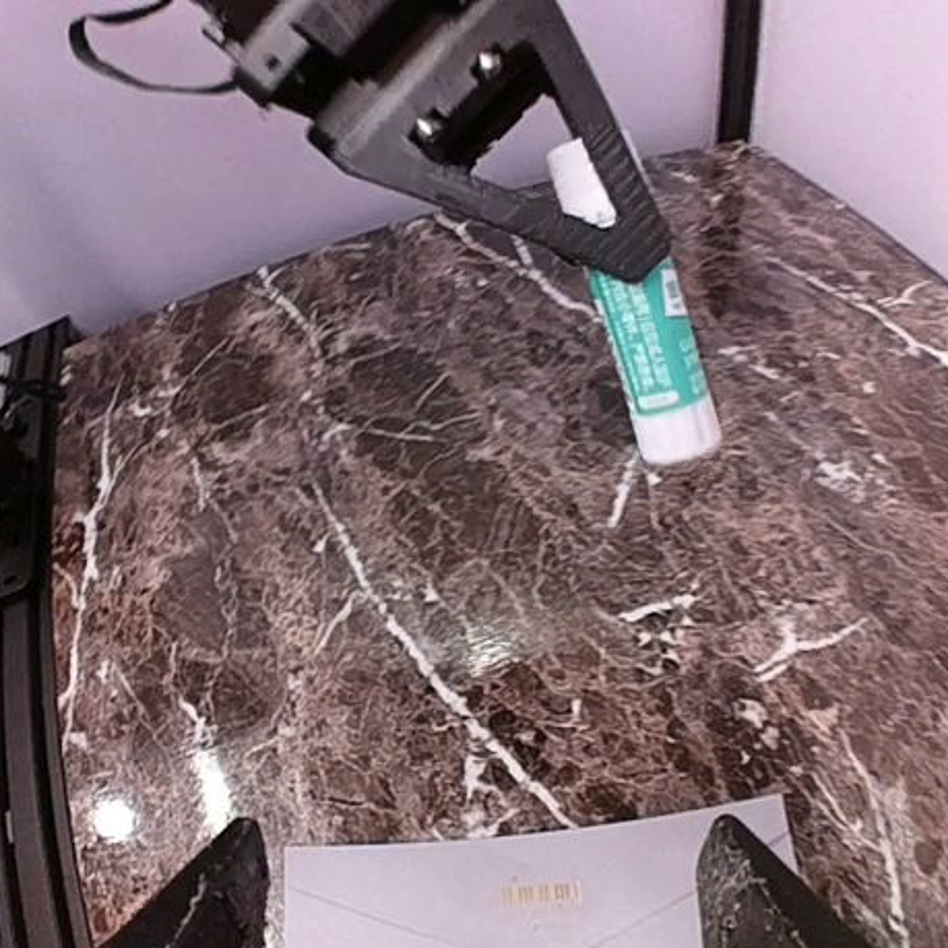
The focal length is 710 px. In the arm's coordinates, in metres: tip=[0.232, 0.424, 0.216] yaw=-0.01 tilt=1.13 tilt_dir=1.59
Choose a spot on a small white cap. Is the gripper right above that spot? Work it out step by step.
Small white cap: pixel (579, 191)
Going straight down, the gripper lands at: (517, 938)
Gap right in the image ≈ 0.027 m
Gap up in the image ≈ 0.146 m
Image right, in the arm's axes = (cos(yaw), sin(yaw)) = (cos(-0.01), sin(-0.01)) = (1.000, -0.010)
Image up, in the arm's axes = (-sin(yaw), cos(yaw)) = (0.010, 1.000)
Move = gap right × image right + gap up × image up = 0.027 × (1.000, -0.010) + 0.146 × (0.010, 1.000) = (0.028, 0.146) m
New position = tip + move = (0.232, 0.424) + (0.028, 0.146) = (0.260, 0.570) m
Distance to move = √(0.028² + 0.146²) = 0.149 m
Lined up (within 0.02 m)? 0.149 ≥ 0.02, so no
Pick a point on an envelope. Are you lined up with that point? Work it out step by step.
Envelope: pixel (575, 909)
Going straight down, the gripper lands at: (517, 938)
Gap right in the image ≈ 0.024 m
Gap up in the image ≈ 0.011 m
Image right, in the arm's axes = (cos(yaw), sin(yaw)) = (cos(-0.01), sin(-0.01)) = (1.000, -0.010)
Image up, in the arm's axes = (-sin(yaw), cos(yaw)) = (0.010, 1.000)
Move = gap right × image right + gap up × image up = 0.024 × (1.000, -0.010) + 0.011 × (0.010, 1.000) = (0.024, 0.011) m
New position = tip + move = (0.232, 0.424) + (0.024, 0.011) = (0.256, 0.435) m
Distance to move = √(0.024² + 0.011²) = 0.026 m
Lined up (within 0.02 m)? 0.026 ≥ 0.02, so no
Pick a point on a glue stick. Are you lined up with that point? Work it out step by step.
Glue stick: pixel (676, 424)
Going straight down, the gripper lands at: (517, 938)
Gap right in the image ≈ 0.050 m
Gap up in the image ≈ 0.113 m
Image right, in the arm's axes = (cos(yaw), sin(yaw)) = (cos(-0.01), sin(-0.01)) = (1.000, -0.010)
Image up, in the arm's axes = (-sin(yaw), cos(yaw)) = (0.010, 1.000)
Move = gap right × image right + gap up × image up = 0.050 × (1.000, -0.010) + 0.113 × (0.010, 1.000) = (0.051, 0.113) m
New position = tip + move = (0.232, 0.424) + (0.051, 0.113) = (0.283, 0.537) m
Distance to move = √(0.051² + 0.113²) = 0.124 m
Lined up (within 0.02 m)? 0.124 ≥ 0.02, so no
